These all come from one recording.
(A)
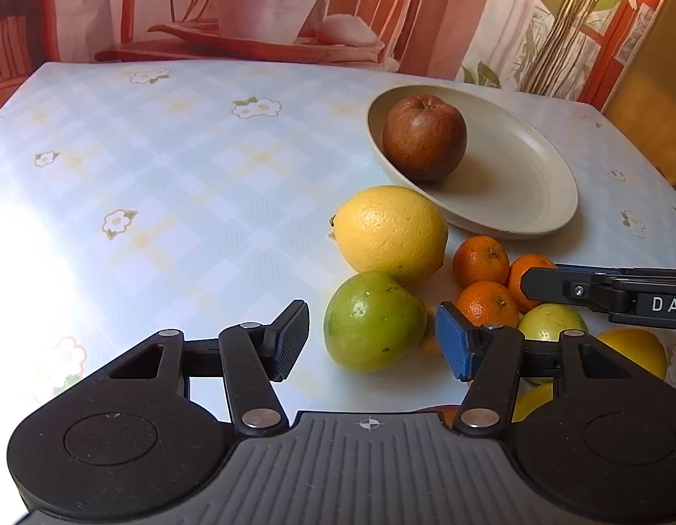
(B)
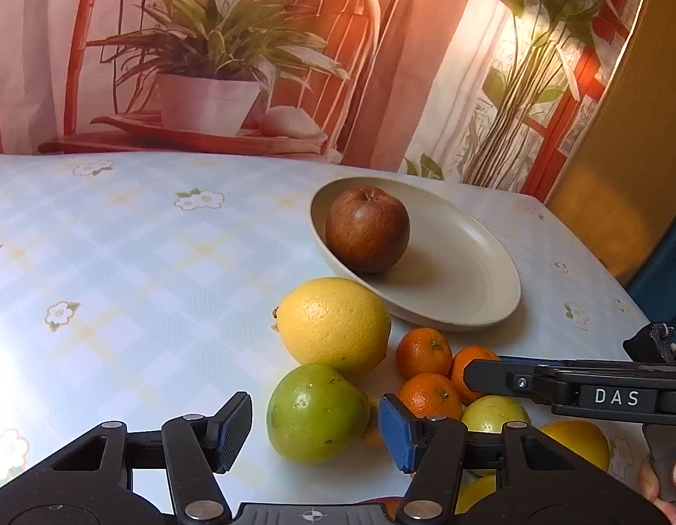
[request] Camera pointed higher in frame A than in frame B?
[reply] No
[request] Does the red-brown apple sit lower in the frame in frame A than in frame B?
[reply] No
